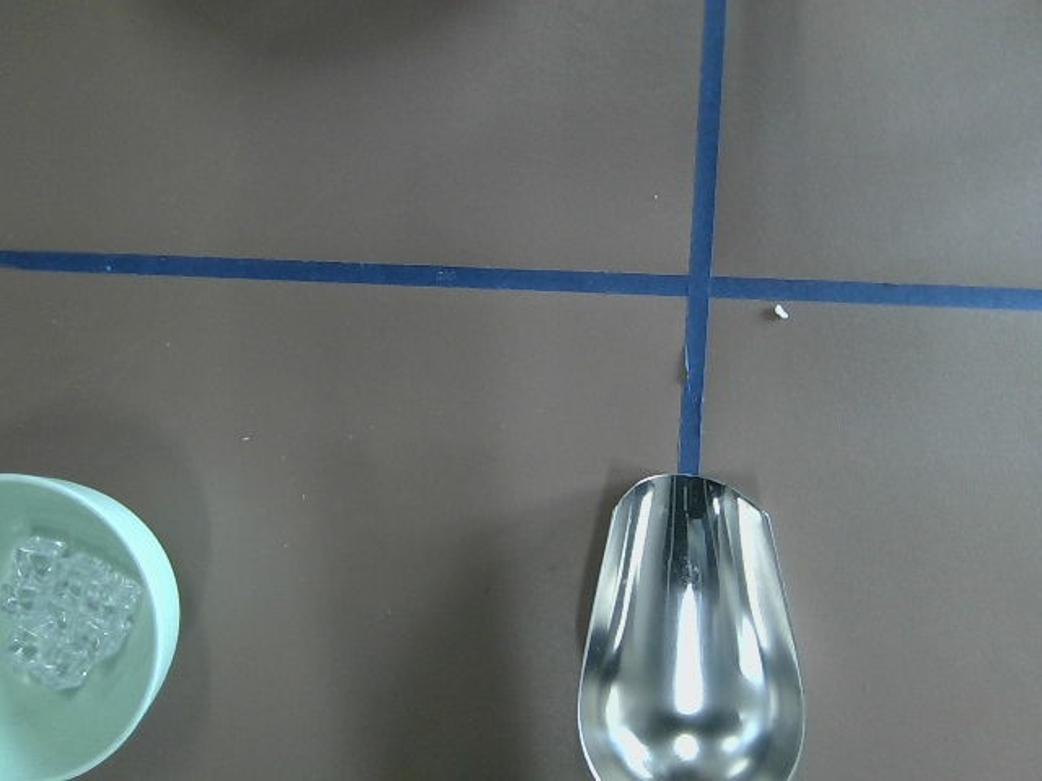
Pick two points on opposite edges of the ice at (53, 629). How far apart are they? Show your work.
Actual span ≈ 6.4 cm
Edge pixels: (32, 677), (88, 555)
Span in the image = √((88 − 32)² + (677 − 555)²) = 134 px
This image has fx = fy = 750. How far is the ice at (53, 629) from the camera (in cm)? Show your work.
Depth = focal length × actual span ÷ span in the image = 750 × 6.4 ÷ 134 = 35.8 cm
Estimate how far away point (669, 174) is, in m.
0.355
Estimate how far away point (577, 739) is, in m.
0.364
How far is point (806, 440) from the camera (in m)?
0.355
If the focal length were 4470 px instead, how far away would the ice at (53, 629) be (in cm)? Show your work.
Depth = focal length × actual span ÷ span in the image = 4470 × 6.4 ÷ 134 = 213.5 cm
